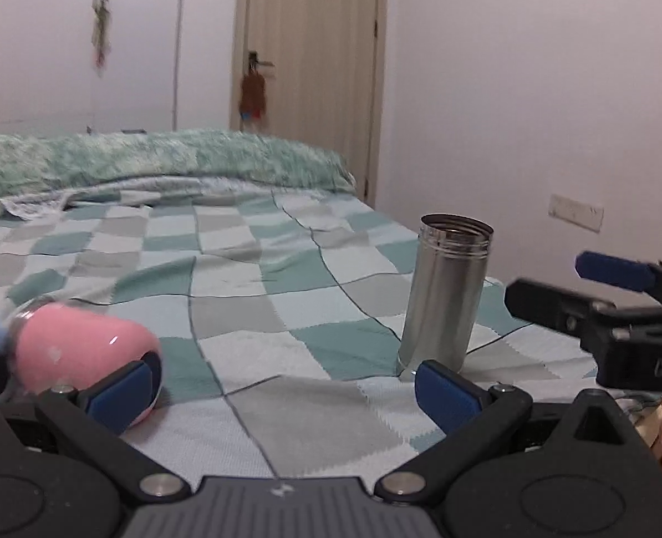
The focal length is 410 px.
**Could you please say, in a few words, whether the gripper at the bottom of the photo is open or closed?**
The gripper is open.

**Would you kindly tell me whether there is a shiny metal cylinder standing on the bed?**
Yes, a shiny metal cylinder is standing on the bed.

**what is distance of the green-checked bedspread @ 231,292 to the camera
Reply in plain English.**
It's about 0.520 metres away.

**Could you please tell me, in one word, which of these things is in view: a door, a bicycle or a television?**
Door

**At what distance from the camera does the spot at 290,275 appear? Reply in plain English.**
Estimated at 0.576 metres.

